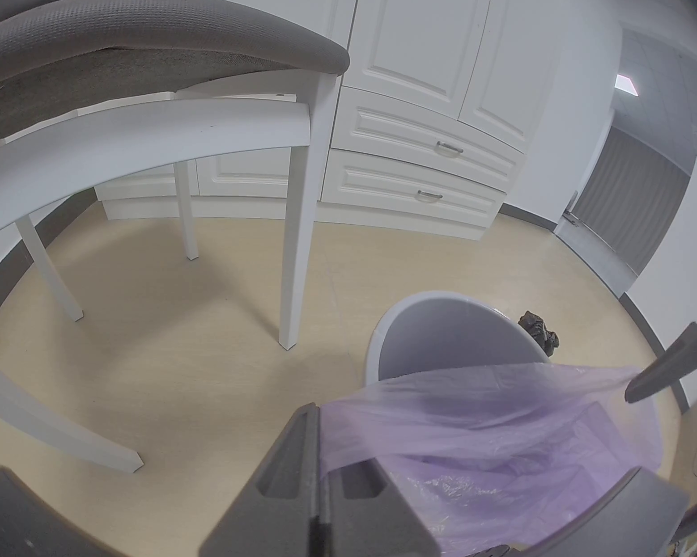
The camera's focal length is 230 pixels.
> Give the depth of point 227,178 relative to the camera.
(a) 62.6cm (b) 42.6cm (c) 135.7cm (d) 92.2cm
a
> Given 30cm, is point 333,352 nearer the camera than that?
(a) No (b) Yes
a
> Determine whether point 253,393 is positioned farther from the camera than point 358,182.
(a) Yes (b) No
b
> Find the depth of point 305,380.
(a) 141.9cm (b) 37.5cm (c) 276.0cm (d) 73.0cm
b
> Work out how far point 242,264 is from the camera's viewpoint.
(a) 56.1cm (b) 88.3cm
a
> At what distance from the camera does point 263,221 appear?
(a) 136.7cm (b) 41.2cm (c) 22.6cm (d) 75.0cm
d
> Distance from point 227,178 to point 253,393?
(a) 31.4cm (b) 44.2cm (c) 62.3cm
c
